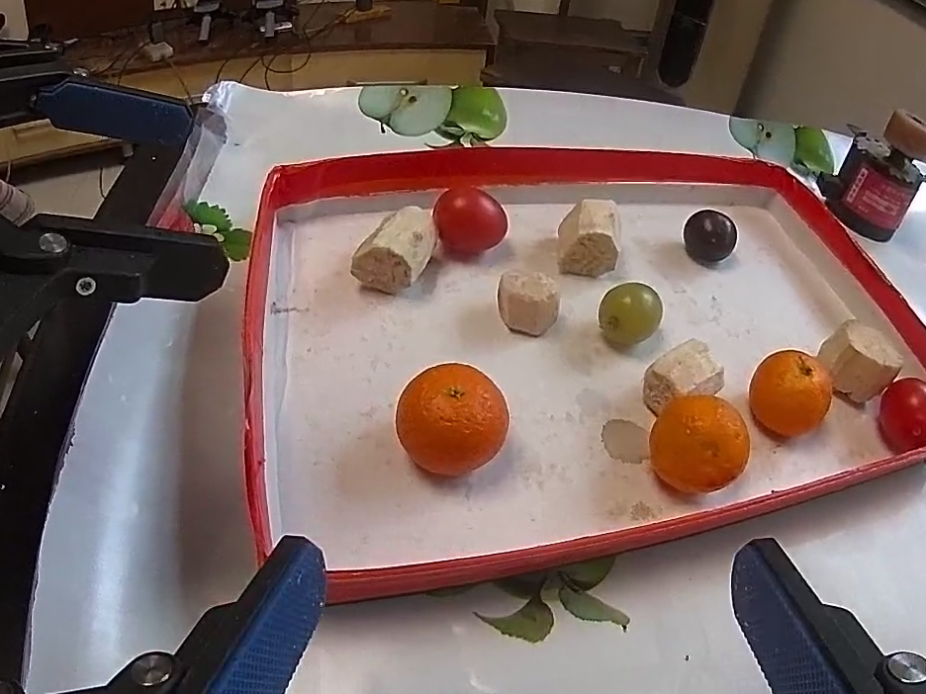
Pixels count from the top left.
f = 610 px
Q1. Hey, how wide's the small beige chunk seen at 391,259, in mm?
A1. around 26 millimetres

Q2. What's the span of the small beige chunk seen at 391,259 along its longest direction, in mm?
A2. around 41 millimetres

Q3. How far from the camera would you say the red tomato seen at 468,215 is, in mm?
A3. around 263 millimetres

Q4. From this vantage point, how far off is the red-rimmed white tray, in mm?
A4. around 232 millimetres

